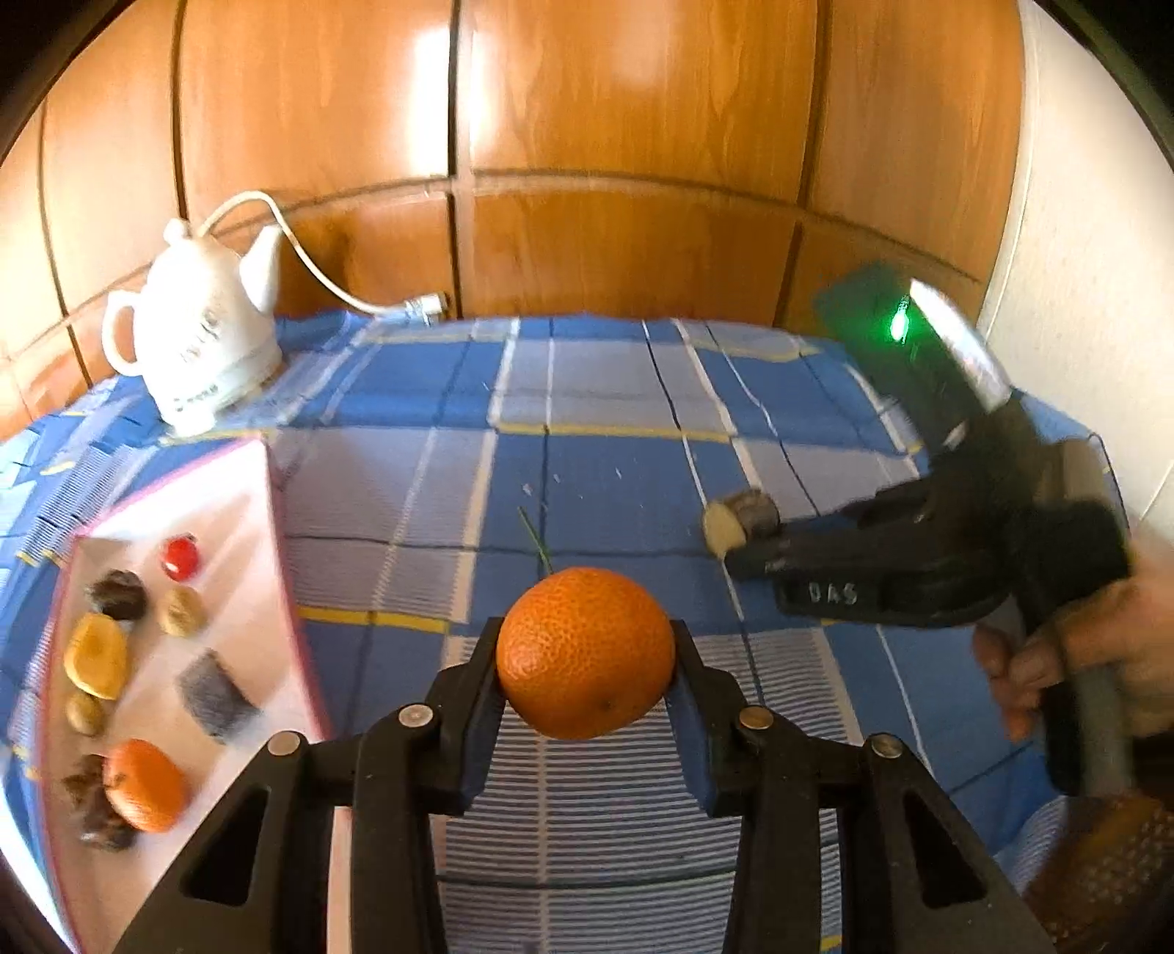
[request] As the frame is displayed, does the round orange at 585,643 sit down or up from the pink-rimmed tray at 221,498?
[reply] down
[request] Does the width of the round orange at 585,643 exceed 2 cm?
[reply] yes
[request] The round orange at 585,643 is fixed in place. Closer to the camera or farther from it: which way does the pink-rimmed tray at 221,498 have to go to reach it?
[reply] closer
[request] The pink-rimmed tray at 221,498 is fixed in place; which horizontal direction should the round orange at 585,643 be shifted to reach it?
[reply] left
